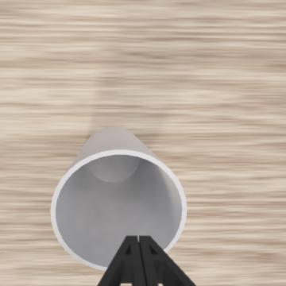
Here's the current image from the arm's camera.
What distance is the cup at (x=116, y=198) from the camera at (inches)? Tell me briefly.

The cup at (x=116, y=198) is at a depth of 10.5 in.

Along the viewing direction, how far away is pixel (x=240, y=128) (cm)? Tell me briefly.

The distance between the lens and pixel (x=240, y=128) is 29.9 cm.

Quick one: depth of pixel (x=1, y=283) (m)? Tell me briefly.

Along the camera's viewing axis, pixel (x=1, y=283) is 0.314 m out.

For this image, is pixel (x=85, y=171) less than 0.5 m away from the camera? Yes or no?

yes

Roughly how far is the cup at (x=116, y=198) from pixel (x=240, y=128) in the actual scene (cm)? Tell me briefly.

The cup at (x=116, y=198) and pixel (x=240, y=128) are 14.0 cm apart.

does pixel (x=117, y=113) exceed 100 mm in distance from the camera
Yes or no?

yes

